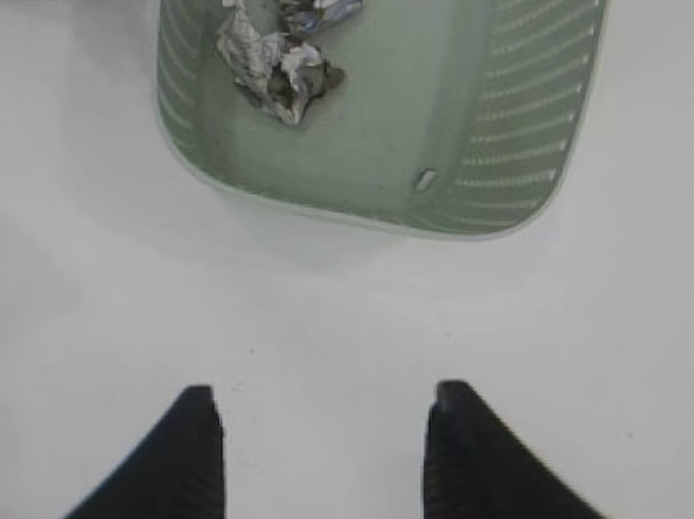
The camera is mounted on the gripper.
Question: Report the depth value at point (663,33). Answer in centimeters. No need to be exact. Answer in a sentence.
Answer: Seen from the camera, point (663,33) lies at a depth of 40 centimeters.

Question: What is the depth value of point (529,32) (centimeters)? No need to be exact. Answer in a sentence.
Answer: The range from the camera to point (529,32) is 34 centimeters.

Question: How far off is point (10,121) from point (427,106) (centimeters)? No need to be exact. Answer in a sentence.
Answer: A string stretched from point (427,106) to point (10,121) would measure 18 centimeters.

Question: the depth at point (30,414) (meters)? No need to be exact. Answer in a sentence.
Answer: Point (30,414) sits 0.34 meters from the camera.

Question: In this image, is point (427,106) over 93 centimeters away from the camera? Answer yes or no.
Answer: No

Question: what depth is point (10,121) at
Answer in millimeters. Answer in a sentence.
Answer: From the viewpoint of this photo, point (10,121) is 342 millimeters away.

